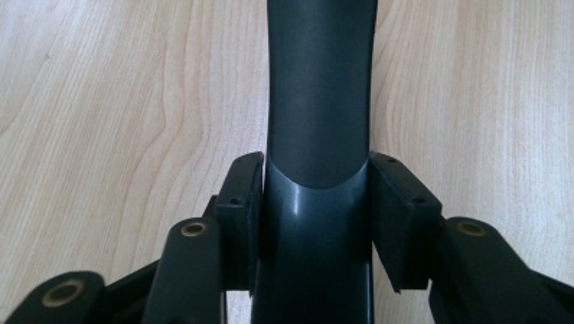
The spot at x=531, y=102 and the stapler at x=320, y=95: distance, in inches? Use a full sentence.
distance from the spot at x=531, y=102 to the stapler at x=320, y=95 is roughly 5.9 inches
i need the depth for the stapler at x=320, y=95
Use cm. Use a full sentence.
The stapler at x=320, y=95 sits 9.1 centimetres from the camera.
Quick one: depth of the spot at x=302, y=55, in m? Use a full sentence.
Seen from the camera, the spot at x=302, y=55 lies at a depth of 0.090 metres.
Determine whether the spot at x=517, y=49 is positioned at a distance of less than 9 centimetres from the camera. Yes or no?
No
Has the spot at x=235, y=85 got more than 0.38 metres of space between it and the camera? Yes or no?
No
